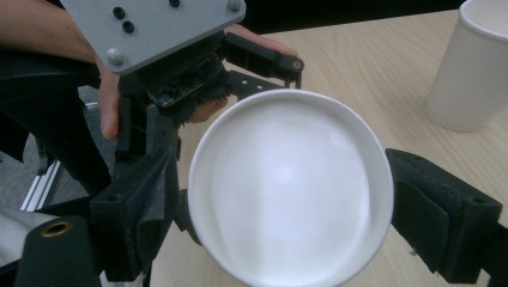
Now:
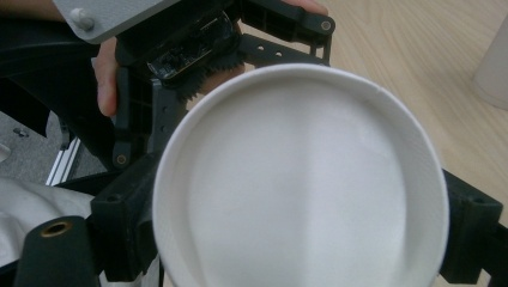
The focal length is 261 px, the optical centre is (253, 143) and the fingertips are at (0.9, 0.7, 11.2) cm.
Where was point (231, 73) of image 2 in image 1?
[218, 102]
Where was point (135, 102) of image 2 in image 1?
[135, 127]
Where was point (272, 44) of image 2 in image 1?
[254, 79]
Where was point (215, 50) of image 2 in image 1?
[207, 83]
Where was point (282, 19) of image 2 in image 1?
[261, 59]
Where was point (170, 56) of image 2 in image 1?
[169, 88]
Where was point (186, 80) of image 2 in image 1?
[181, 108]
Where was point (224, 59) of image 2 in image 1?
[214, 90]
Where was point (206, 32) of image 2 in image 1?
[200, 69]
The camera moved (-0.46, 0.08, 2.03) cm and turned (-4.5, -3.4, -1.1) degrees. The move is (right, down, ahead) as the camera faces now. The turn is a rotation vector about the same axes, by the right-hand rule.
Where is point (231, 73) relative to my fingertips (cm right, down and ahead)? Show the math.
Match in image 1: (218, 102)
Lens distortion: small
Corrected for the turn = (218, 102) rotated by (4.5, 3.4, 1.1) degrees = (234, 80)
Parallax in y = 80 − 73 = 7 px, too small to triangulate
Depth ≈ 14.5 cm
Right of the camera = (x − centre x) × depth / focal length = (231 − 253) × 14.5 / 261 = -1.2 cm
Down from the camera = (y − centre y) × depth / focal length = (73 − 143) × 14.5 / 261 = -3.9 cm
From the fingertips = (right, down, depth) − fingertips = (-1.2, -3.9, 14.5) − (0.9, 0.7, 11.2) = (-2.1, -4.6, 3.3) cm
Between the fingers? no
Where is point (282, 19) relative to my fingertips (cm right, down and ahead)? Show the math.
Match in image 1: (261, 59)
Lens distortion: small
Corrected for the turn = (261, 59) rotated by (4.5, 3.4, 1.1) degrees = (279, 36)
Parallax in y = 36 − 19 = 17 px
Pixels from centre = 36 − 143 = -107 px
Depth = (focal length × move down − pixels from centre × move ahead) / parallax = (261 × 0.08 − (-107) × 2.03) / 17 = (20.88 − (-217.21)) / 17 = 238.09 / 17 = 14.0 cm
Right of the camera = (x − centre x) × depth / focal length = (282 − 253) × 14.0 / 261 = 1.6 cm
Down from the camera = (y − centre y) × depth / focal length = (19 − 143) × 14.0 / 261 = -6.7 cm
From the fingertips = (right, down, depth) − fingertips = (1.6, -6.7, 14.0) − (0.9, 0.7, 11.2) = (0.7, -7.4, 2.8) cm
Between the fingers? no
